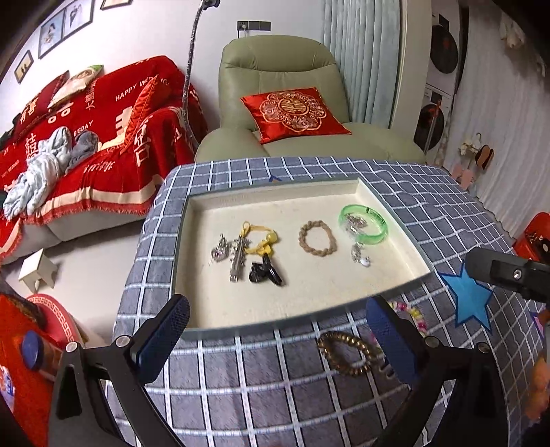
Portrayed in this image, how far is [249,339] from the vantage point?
18.8 centimetres

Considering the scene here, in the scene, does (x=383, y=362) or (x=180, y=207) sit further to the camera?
(x=180, y=207)

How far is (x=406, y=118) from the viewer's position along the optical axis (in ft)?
3.37

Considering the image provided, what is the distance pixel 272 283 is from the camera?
23.1 centimetres

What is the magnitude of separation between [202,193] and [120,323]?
219 millimetres

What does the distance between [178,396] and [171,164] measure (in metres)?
0.82

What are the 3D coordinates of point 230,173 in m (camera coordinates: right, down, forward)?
(-0.097, -0.126, 0.414)

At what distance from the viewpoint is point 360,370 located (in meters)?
0.16

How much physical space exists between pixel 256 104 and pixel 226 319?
98.9 centimetres

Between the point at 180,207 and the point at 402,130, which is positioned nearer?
the point at 180,207

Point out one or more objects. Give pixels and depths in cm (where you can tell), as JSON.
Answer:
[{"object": "black clip", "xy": [265, 272], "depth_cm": 22.8}, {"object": "green bangle", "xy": [363, 224]}, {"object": "brown coil bracelet", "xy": [347, 351]}, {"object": "red-covered sofa", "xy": [107, 106]}, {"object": "cream-lined tray", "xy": [220, 303], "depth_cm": 21.3}, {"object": "green armchair", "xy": [285, 103], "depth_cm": 85.0}]

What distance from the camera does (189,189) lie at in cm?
37.0

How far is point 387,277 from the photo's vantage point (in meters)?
0.24

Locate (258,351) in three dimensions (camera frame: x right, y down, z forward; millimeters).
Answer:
(-18, 110, 179)

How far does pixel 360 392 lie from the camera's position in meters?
0.15

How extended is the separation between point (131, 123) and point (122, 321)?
0.98 meters

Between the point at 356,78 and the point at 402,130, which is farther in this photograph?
the point at 402,130

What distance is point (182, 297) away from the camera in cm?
10.0
